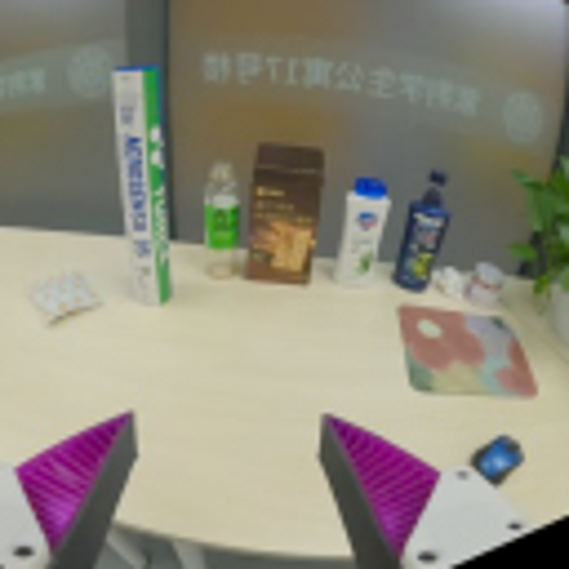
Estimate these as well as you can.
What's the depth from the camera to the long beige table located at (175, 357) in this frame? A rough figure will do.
approximately 55 centimeters

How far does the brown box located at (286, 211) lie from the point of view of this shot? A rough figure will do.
approximately 64 centimeters

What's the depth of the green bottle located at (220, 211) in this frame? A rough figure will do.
approximately 65 centimeters

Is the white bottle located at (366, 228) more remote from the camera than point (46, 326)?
yes

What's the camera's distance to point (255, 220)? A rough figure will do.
approximately 66 centimeters

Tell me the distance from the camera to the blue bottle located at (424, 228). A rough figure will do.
approximately 67 centimeters

